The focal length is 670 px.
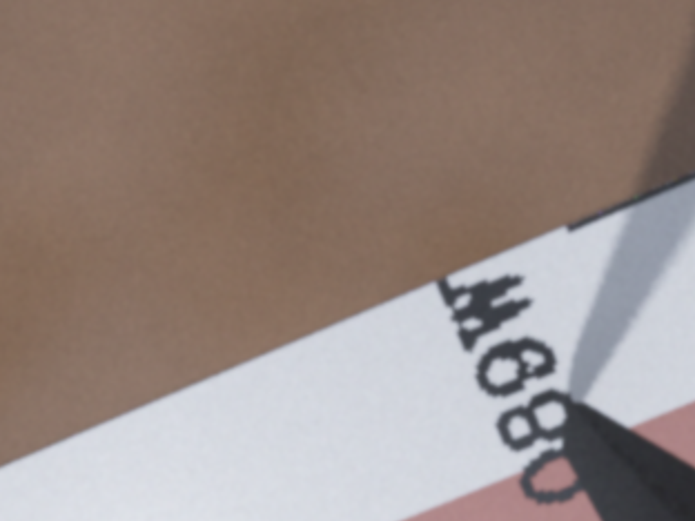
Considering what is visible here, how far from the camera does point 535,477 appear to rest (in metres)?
0.130

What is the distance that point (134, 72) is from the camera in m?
0.095

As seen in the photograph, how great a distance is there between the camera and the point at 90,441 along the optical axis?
11.5 centimetres

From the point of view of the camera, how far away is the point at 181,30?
3.68 inches

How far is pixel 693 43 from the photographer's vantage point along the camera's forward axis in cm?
10.6

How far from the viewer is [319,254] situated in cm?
10.9

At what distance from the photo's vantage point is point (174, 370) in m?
0.113

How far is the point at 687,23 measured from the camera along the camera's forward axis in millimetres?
104
